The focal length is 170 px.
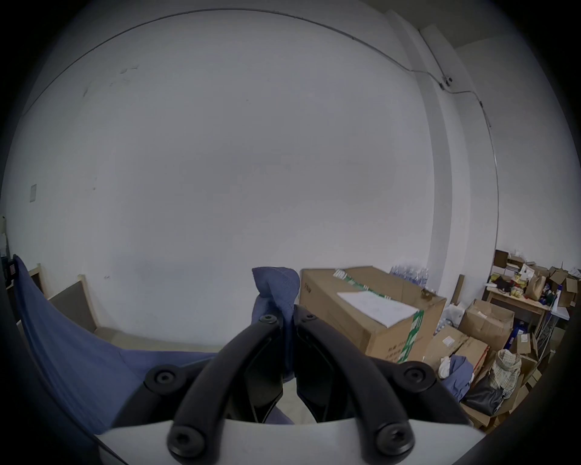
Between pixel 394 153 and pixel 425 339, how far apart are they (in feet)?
3.848

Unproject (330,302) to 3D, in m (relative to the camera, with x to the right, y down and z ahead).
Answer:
(0.166, 0.291, 0.671)

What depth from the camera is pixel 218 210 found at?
0.800 meters

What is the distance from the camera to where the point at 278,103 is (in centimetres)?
79.5

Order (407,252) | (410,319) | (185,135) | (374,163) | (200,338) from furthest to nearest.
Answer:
(407,252)
(374,163)
(200,338)
(185,135)
(410,319)

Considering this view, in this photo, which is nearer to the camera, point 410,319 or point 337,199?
point 410,319

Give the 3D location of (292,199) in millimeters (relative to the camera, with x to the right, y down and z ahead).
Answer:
(8, -172, 879)

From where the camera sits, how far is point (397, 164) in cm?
103.4

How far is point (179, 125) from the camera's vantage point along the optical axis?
0.683 metres

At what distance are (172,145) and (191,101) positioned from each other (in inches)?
11.36

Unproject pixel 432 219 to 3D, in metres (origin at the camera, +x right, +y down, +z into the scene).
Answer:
(1.325, -0.125, 1.246)

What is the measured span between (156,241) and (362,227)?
1184 millimetres

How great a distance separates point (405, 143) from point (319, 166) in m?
0.834

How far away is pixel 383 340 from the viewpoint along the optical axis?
0.409 metres

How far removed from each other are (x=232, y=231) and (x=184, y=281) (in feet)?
1.292

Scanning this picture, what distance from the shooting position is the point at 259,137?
0.798 m

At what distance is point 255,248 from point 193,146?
626 millimetres

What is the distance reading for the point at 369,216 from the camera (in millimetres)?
1008

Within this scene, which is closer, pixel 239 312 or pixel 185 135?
pixel 185 135

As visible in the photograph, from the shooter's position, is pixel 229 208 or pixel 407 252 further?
pixel 407 252

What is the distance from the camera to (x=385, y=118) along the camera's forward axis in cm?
96.9

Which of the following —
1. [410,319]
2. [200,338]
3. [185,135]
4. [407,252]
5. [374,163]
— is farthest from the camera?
[407,252]

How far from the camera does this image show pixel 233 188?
80.4 centimetres
